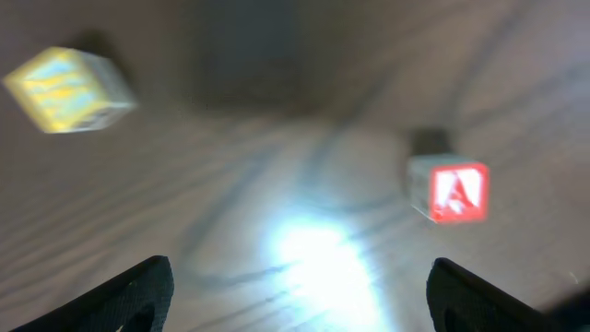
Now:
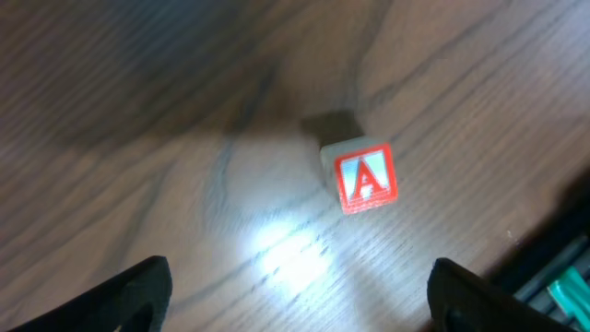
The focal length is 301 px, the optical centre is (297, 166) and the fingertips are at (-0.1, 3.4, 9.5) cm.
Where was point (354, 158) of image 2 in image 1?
[451, 172]
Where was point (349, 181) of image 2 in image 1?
[442, 192]
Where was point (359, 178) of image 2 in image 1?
[451, 192]
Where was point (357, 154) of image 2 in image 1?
[455, 169]
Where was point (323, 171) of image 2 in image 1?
[407, 179]
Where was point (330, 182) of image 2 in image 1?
[416, 189]
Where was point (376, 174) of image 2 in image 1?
[468, 192]
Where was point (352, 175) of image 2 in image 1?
[446, 188]
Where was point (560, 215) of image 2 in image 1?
out of view
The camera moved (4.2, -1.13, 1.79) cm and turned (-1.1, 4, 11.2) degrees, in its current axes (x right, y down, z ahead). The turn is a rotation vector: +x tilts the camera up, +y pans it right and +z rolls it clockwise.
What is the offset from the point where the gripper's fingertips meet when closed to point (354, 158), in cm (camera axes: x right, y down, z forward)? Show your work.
Same point in image 1: (451, 172)
Lens distortion: small
With the camera's turn undone = (451, 172) rotated by (1.1, -4, -11.2) degrees = (423, 139)
Parallax in x = 423 - 354 = 69 px
Pixels from centre = 423 - 297 = 126 px
Depth = (focal length × move right - pixels from centre × move ahead) / parallax = (301 × 4.2 - 126 × 1.79) / 69 = (1264.2 - 225.54) / 69 = 1038.66 / 69 = 15.1 cm
Right of the camera = (x - centre x) × depth / focal length = (354 - 297) × 15.1 / 301 = 2.9 cm
Down from the camera = (y - centre y) × depth / focal length = (158 - 166) × 15.1 / 301 = -0.4 cm
From the fingertips = (right, down, depth) - fingertips = (2.9, -0.4, 15.1) - (-0.1, 3.4, 9.5) = (3.0, -3.8, 5.6) cm
Would closing now pinch that exact spot? no
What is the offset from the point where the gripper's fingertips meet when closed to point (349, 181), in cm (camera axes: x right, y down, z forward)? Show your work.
Same point in image 1: (442, 192)
Lens distortion: small
With the camera's turn undone = (442, 192) rotated by (1.1, -4, -11.2) degrees = (419, 160)
Parallax in x = 419 - 349 = 70 px
Pixels from centre = 419 - 297 = 122 px
Depth = (focal length × move right - pixels from centre × move ahead) / parallax = (301 × 4.2 - 122 × 1.79) / 70 = (1264.2 - 218.38) / 70 = 1045.82 / 70 = 14.9 cm
Right of the camera = (x - centre x) × depth / focal length = (349 - 297) × 14.9 / 301 = 2.6 cm
Down from the camera = (y - centre y) × depth / focal length = (181 - 166) × 14.9 / 301 = 0.7 cm
From the fingertips = (right, down, depth) - fingertips = (2.6, 0.7, 14.9) - (-0.1, 3.4, 9.5) = (2.7, -2.7, 5.4) cm
Would closing now pinch that exact spot? no
